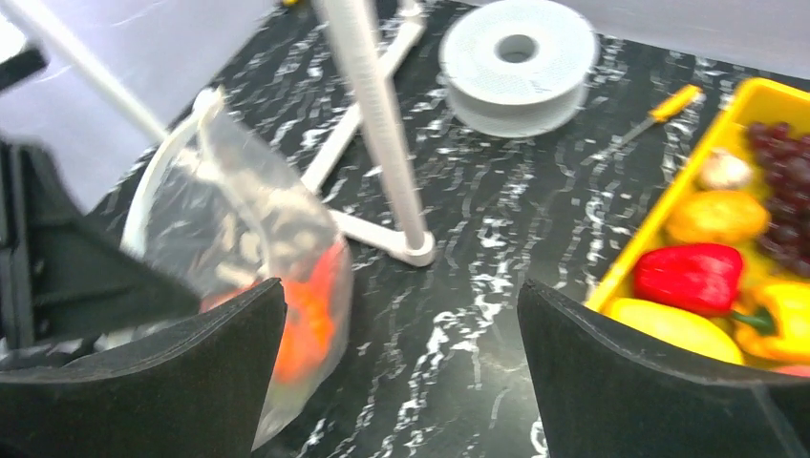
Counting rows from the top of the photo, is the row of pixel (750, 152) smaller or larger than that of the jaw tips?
The row number is smaller for pixel (750, 152).
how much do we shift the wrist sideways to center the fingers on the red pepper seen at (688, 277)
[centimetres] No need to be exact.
About 27 centimetres to the right, I think.
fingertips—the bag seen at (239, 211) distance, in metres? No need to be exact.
That's about 0.17 metres.
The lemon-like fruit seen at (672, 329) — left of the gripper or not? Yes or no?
no
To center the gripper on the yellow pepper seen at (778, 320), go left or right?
Pretty sure it's right.
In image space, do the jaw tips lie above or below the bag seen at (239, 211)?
The jaw tips appear below the bag seen at (239, 211) in the image.
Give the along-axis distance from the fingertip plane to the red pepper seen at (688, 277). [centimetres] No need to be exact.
I'd say 13 centimetres.
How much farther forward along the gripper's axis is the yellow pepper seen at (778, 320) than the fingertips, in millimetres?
Around 86 millimetres to go.
